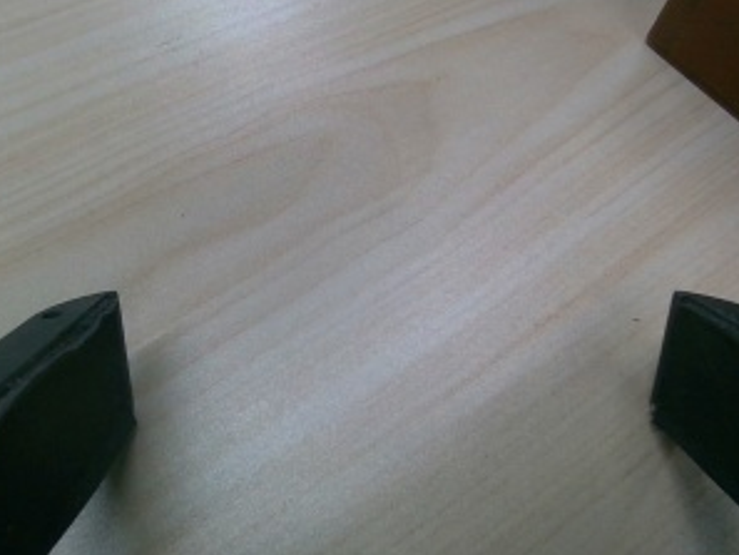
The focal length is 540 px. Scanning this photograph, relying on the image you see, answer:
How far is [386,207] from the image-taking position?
4.77 inches

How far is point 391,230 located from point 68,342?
0.226ft

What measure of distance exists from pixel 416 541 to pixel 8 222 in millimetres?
107

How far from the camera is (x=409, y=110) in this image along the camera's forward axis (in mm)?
133

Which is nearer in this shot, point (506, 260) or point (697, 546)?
point (697, 546)

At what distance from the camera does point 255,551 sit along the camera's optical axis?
8.7cm

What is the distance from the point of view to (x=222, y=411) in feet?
0.318

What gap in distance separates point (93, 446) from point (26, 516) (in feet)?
0.048

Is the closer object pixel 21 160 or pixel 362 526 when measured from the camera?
pixel 362 526

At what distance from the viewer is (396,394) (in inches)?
4.01

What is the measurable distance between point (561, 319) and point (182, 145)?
93mm

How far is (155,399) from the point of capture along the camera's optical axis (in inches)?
3.85

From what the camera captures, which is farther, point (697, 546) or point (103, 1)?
point (103, 1)

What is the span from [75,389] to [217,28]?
11.0 centimetres

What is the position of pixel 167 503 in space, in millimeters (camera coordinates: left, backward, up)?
(34, -89, -38)

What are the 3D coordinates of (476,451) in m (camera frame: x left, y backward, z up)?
(-0.019, -0.098, -0.031)

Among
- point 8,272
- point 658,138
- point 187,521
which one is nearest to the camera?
point 187,521

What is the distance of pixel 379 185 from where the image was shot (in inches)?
4.86

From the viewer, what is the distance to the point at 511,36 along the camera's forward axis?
14.6 cm

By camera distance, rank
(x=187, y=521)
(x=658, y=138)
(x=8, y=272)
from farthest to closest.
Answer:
(x=658, y=138), (x=8, y=272), (x=187, y=521)

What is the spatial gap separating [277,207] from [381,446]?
56mm

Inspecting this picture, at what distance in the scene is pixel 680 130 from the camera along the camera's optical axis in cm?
13.4

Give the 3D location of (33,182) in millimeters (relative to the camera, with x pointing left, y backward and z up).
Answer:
(77, -119, 22)
